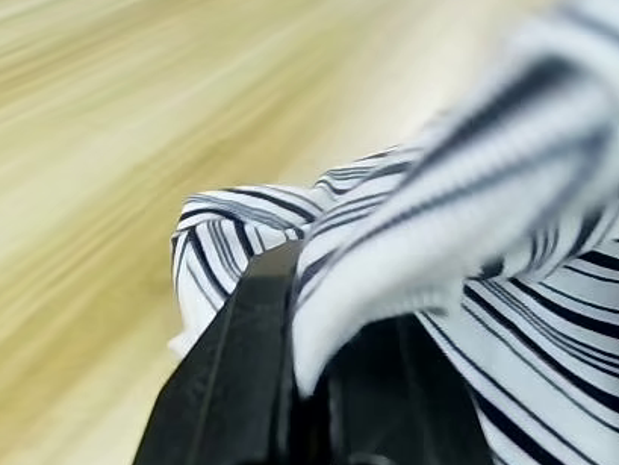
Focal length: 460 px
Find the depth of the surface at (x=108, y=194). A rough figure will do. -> That's 20 cm.
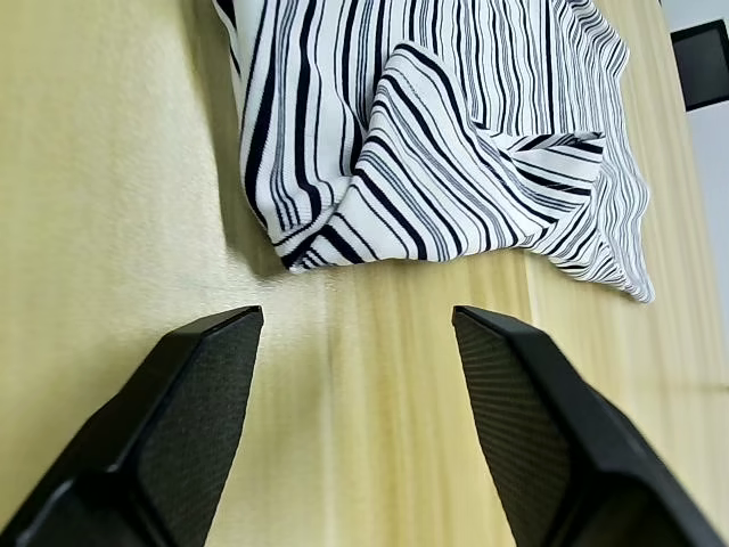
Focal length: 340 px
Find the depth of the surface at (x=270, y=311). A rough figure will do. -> That's 12 cm.
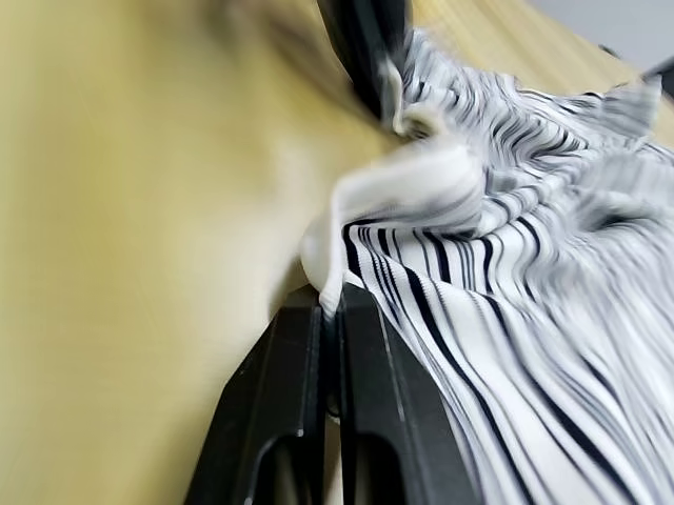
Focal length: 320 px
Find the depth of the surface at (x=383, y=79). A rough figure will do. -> That's 17 cm.
